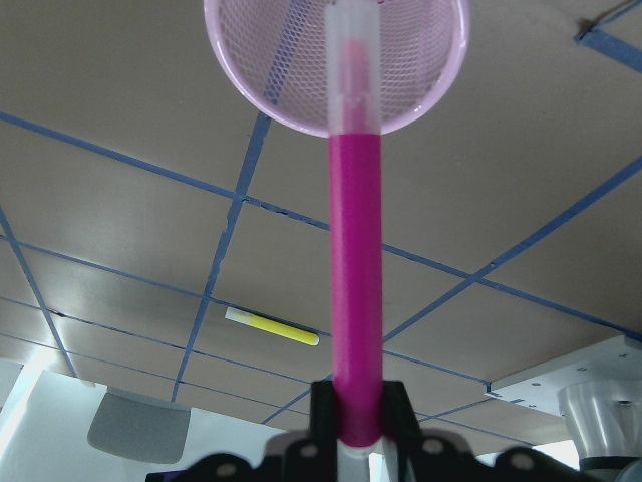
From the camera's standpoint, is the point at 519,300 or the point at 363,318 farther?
the point at 519,300

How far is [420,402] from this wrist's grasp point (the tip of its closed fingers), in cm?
72.0

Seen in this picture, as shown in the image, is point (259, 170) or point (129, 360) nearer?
point (259, 170)

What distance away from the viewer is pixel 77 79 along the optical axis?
1.071 feet

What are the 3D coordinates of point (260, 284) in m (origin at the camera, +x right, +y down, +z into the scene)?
(-0.073, 0.051, 0.545)

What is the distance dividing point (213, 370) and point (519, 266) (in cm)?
63.7

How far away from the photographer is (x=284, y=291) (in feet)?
1.804

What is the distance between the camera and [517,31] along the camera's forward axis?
24.4 cm

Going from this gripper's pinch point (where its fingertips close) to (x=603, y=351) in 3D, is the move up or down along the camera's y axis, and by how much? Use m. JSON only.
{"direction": "down", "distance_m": 0.066}

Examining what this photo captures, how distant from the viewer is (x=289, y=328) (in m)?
0.630

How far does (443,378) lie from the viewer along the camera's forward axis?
70.1 centimetres

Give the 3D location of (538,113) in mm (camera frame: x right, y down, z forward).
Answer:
(132, -78, 285)

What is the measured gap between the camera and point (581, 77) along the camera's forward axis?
0.260m

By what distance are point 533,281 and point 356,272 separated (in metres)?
0.364

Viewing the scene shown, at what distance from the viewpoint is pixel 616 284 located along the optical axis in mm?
421

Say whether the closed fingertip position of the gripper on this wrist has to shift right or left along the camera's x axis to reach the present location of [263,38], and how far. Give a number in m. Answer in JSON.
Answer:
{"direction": "left", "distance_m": 0.036}

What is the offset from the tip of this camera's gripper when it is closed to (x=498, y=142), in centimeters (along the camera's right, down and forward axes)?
(10.4, -12.3, 14.8)

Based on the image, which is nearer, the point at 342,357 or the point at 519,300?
the point at 342,357

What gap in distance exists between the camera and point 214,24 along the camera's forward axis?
0.163m

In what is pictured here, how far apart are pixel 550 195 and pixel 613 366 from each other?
1.043 feet

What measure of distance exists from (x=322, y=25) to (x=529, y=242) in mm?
265

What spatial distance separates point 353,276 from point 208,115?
0.243 meters

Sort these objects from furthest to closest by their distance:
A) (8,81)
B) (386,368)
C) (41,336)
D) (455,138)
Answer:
(41,336) > (386,368) > (8,81) > (455,138)

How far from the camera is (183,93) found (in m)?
0.320

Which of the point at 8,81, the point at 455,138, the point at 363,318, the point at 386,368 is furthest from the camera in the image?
the point at 386,368

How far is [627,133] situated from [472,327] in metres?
0.308

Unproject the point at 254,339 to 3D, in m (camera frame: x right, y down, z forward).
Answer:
(-0.104, 0.149, 0.706)
